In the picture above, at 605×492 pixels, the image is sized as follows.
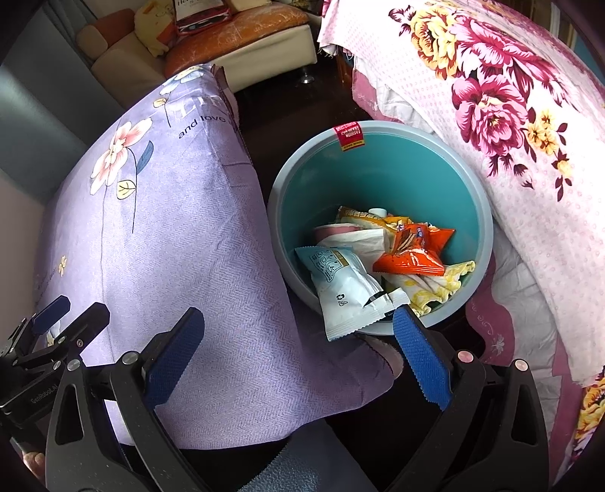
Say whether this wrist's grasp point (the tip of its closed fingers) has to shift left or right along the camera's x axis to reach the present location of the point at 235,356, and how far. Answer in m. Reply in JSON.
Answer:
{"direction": "left", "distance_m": 0.044}

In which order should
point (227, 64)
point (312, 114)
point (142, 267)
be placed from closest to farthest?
point (142, 267) < point (227, 64) < point (312, 114)

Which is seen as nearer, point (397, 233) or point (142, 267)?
point (142, 267)

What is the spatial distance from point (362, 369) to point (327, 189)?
23.2 cm

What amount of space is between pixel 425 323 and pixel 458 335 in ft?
1.281

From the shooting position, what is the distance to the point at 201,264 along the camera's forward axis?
0.548 ft

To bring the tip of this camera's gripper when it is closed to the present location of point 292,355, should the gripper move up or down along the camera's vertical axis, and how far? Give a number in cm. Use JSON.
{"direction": "down", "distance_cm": 3.5}

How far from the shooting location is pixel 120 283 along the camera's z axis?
18.6 cm

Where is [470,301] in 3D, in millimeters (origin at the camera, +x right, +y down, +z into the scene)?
(345, 114, 364)

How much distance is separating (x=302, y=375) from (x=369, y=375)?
7.7 cm

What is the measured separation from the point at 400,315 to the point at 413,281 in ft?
0.428

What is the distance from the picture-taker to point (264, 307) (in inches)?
5.85

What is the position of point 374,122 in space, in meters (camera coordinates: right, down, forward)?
(0.092, -0.147, 0.244)

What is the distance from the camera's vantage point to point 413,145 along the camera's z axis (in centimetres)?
24.1

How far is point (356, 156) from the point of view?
0.283 m

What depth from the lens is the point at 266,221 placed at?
20.3 cm

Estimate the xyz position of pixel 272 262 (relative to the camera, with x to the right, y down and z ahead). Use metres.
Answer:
(-0.020, 0.014, 0.178)

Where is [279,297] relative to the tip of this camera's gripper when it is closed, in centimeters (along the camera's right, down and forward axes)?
(-1.5, 0.1, 3.0)

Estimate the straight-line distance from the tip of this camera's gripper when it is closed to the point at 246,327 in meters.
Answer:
0.043

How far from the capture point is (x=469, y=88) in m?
0.188

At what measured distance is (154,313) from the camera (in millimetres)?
164

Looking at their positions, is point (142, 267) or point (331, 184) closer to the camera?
point (142, 267)

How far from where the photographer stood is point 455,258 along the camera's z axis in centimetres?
23.5

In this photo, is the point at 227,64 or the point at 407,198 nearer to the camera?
the point at 407,198

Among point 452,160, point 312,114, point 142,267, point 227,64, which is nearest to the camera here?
point 142,267

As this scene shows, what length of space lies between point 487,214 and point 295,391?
23.6 cm

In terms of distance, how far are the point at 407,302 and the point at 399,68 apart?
15.40 inches
